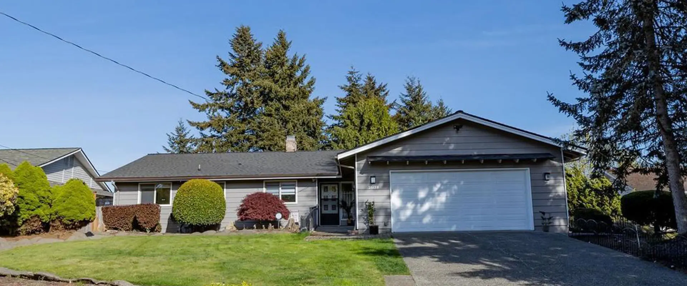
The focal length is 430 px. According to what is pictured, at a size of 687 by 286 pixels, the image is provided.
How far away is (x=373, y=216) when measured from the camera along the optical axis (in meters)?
13.3

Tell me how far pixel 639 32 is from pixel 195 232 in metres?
14.3

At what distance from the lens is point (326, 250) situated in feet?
32.7

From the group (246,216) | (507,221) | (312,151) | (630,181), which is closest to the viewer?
(507,221)

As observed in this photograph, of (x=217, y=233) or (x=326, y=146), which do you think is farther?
(x=326, y=146)

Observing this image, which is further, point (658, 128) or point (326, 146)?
point (326, 146)

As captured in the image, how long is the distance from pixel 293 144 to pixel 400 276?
15.7m

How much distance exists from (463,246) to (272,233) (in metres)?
6.37

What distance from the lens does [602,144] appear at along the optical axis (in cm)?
1105

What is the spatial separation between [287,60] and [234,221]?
68.4 feet

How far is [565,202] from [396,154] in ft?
17.4

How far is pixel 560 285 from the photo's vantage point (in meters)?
6.50

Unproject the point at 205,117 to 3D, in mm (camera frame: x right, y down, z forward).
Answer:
(-10640, -1946, 33438)

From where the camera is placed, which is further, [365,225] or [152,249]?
[365,225]

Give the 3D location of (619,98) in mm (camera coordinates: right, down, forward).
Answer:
(6547, -1048, 10281)

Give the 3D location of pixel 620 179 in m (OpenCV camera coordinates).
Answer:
(7.55, 1.00, 11.81)

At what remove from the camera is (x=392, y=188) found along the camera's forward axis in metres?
13.4

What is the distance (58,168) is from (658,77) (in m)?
26.5

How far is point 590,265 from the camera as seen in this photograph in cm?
791

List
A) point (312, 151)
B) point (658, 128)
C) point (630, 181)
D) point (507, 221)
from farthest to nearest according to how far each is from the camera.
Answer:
point (630, 181) → point (312, 151) → point (507, 221) → point (658, 128)

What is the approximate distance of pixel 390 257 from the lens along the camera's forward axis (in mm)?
8898

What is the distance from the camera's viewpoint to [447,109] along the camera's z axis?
3794 cm

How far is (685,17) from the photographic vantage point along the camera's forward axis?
9.72 metres
